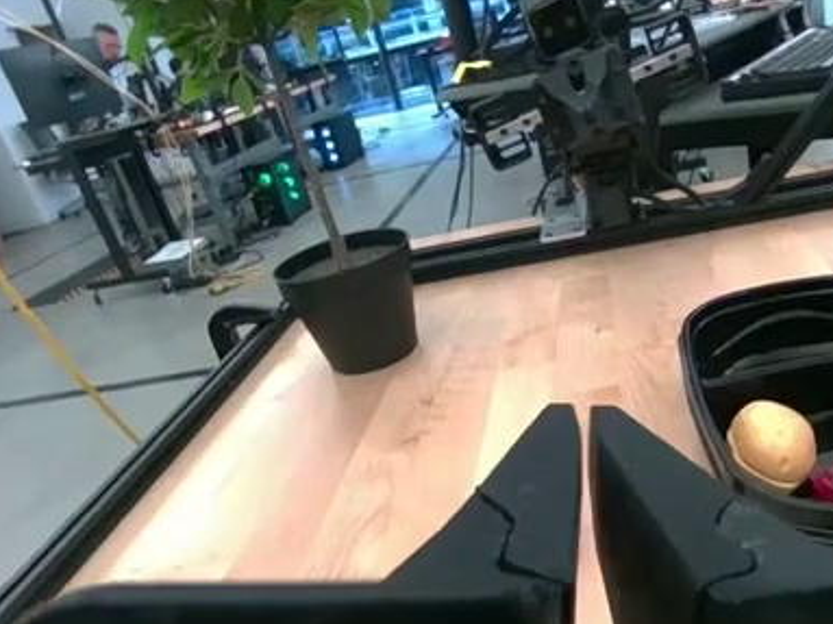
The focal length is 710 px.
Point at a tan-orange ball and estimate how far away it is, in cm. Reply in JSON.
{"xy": [771, 435], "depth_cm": 35.1}
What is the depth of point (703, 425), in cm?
35.4
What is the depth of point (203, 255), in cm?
463.8
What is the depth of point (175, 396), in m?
2.854
